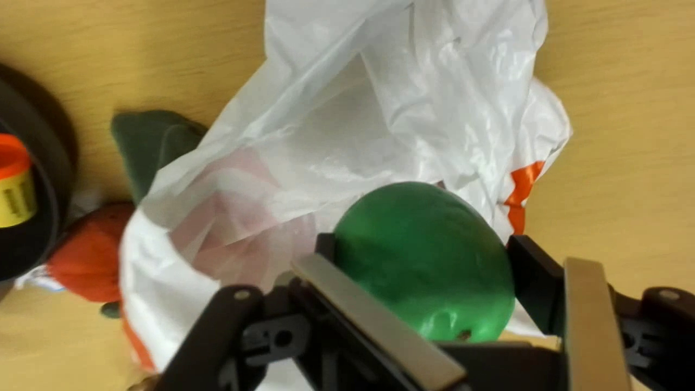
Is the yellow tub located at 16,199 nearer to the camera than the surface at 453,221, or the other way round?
the surface at 453,221

